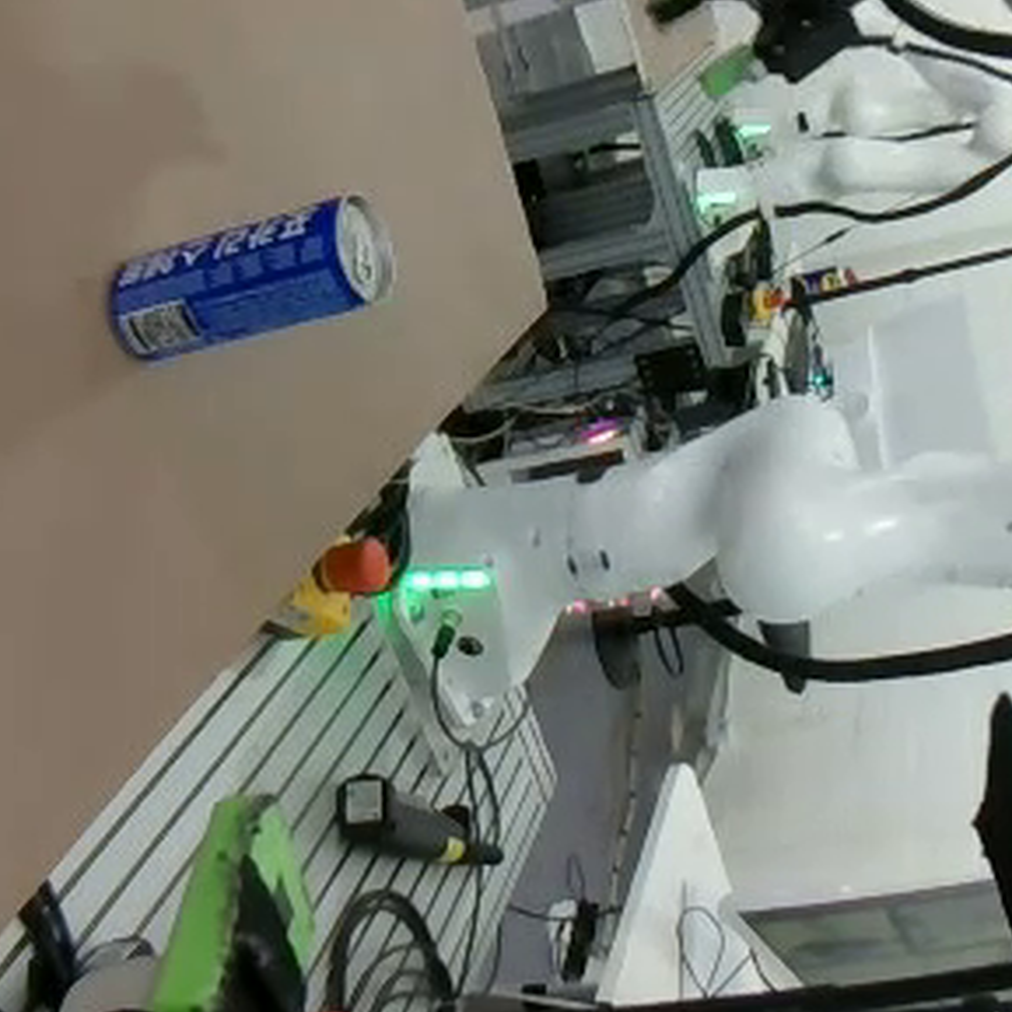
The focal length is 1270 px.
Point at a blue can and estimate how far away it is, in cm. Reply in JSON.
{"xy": [299, 267], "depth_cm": 54.7}
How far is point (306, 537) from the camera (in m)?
0.722
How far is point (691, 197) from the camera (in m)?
2.504
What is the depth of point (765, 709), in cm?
436.9
